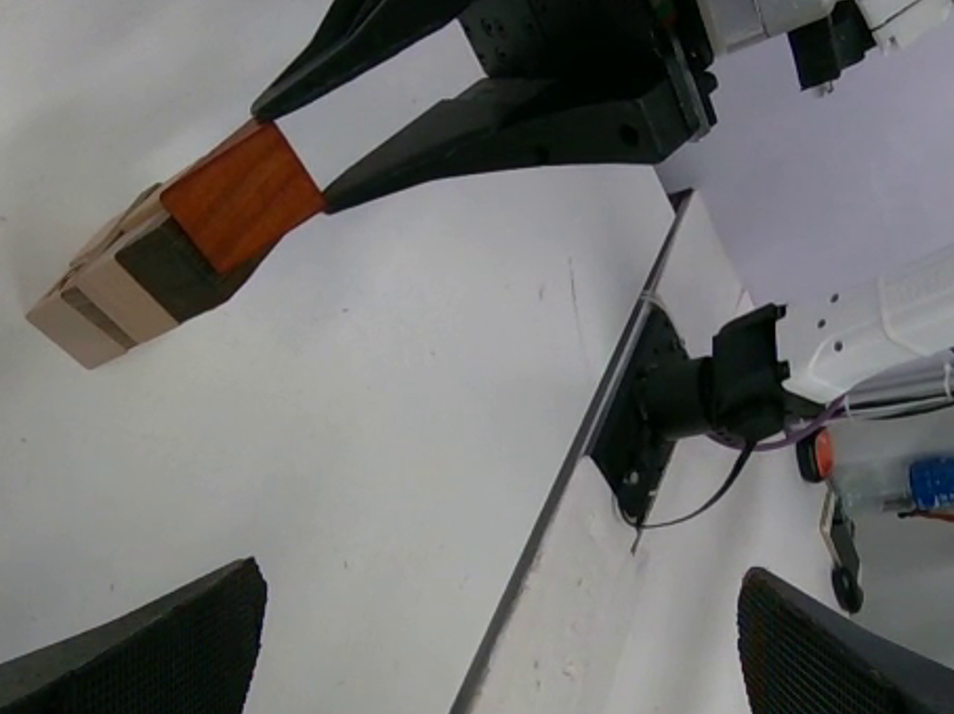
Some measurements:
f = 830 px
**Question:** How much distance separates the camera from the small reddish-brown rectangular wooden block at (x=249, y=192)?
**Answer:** 250 mm

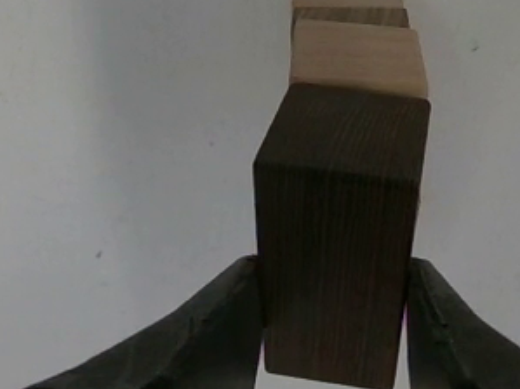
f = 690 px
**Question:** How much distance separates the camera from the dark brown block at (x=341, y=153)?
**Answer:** 125 mm

